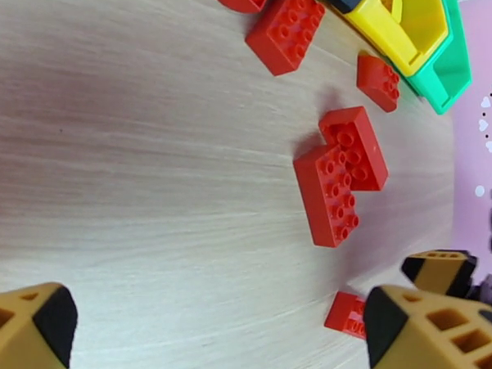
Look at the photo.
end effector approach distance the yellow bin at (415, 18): 0.26 metres
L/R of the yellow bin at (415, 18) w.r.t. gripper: right
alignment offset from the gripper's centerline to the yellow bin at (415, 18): right: 0.20 metres, up: 0.06 metres
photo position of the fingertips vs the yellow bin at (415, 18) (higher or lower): lower
